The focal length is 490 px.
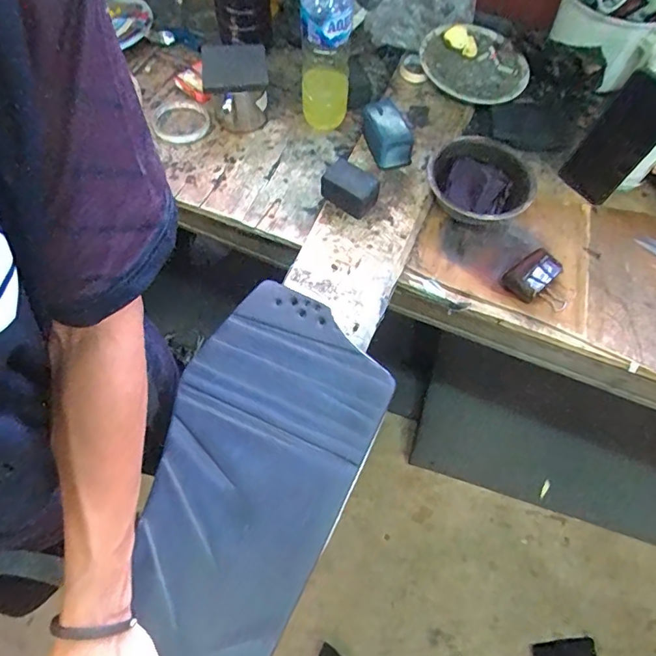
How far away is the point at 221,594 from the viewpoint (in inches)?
17.96

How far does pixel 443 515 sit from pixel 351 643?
385 millimetres

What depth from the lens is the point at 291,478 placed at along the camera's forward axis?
19.45 inches

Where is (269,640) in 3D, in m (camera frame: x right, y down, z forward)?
(-0.052, 0.281, 0.442)

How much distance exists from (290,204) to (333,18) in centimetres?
22.9

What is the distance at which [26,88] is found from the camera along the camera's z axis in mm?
214

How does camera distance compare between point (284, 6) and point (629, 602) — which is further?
point (629, 602)

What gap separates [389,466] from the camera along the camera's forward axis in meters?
1.383

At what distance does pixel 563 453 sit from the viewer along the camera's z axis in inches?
50.08

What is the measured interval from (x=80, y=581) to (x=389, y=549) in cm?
106.3

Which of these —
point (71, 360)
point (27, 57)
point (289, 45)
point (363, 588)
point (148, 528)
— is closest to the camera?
point (27, 57)

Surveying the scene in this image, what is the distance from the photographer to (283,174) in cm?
69.8

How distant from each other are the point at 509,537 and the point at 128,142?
1.344 metres

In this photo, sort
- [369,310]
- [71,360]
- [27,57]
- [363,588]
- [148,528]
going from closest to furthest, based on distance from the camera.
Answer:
[27,57]
[71,360]
[148,528]
[369,310]
[363,588]

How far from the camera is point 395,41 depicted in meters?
0.754

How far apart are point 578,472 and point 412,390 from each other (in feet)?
1.542

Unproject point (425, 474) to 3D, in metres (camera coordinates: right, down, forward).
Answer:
(0.269, 0.406, 1.361)

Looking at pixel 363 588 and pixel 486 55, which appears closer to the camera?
pixel 486 55

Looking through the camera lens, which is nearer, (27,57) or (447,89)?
(27,57)

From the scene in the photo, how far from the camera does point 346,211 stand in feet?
2.136

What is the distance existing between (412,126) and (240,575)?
61.6 centimetres

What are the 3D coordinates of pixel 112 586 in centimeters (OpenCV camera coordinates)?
(-17.5, 21.1, 40.2)

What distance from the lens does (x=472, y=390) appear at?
1.293 m
